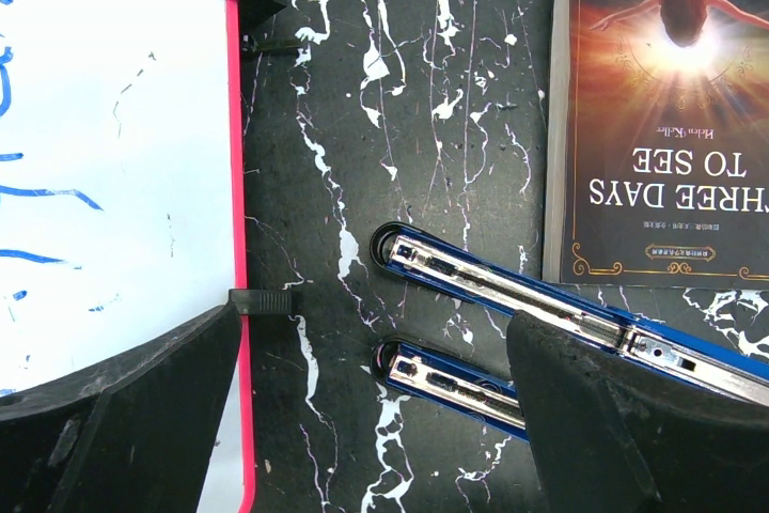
The book is positioned to the gripper's right.
The book is at a depth of 25.0 centimetres.
